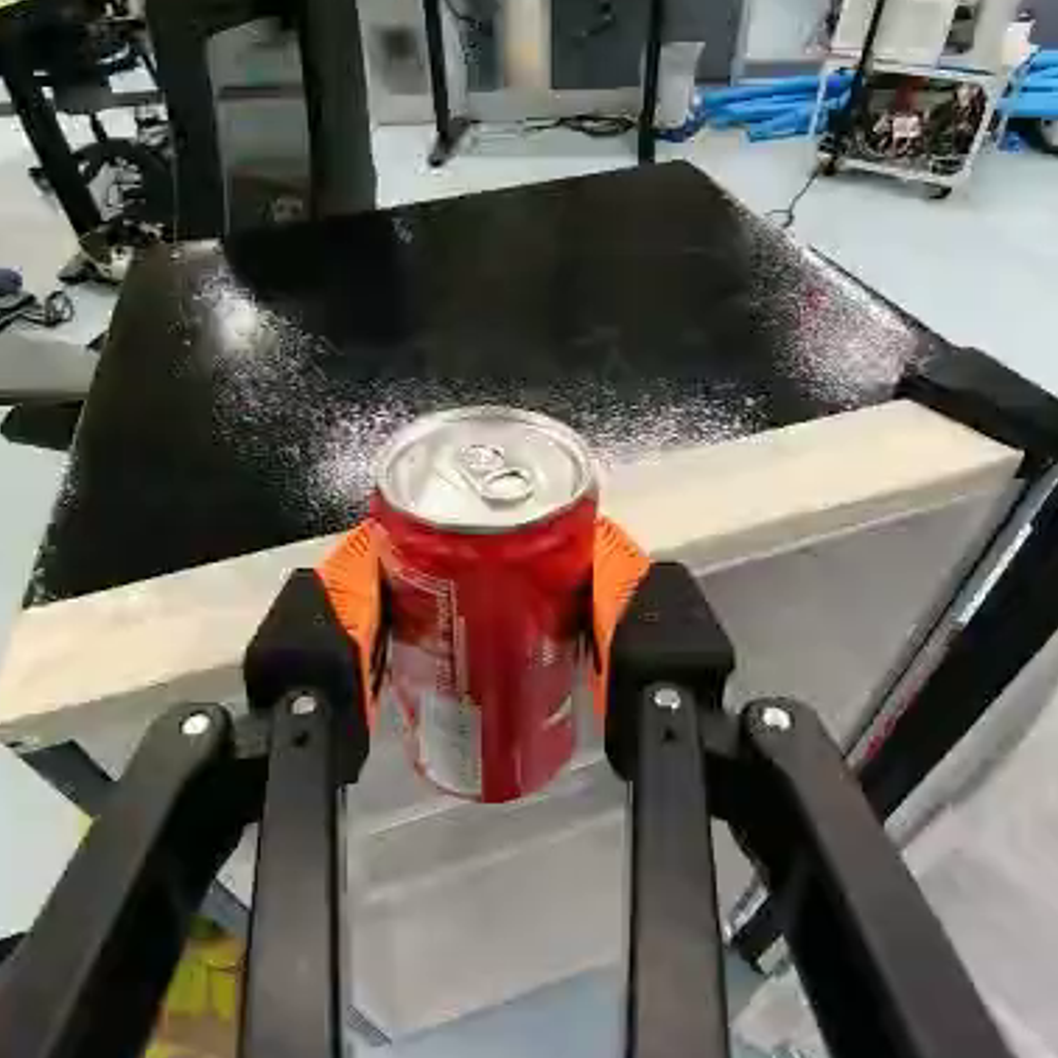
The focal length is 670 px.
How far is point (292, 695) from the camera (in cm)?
12.6
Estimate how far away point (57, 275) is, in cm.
219.1
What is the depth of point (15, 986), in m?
0.081
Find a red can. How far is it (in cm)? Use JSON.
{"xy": [454, 673], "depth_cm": 16.8}
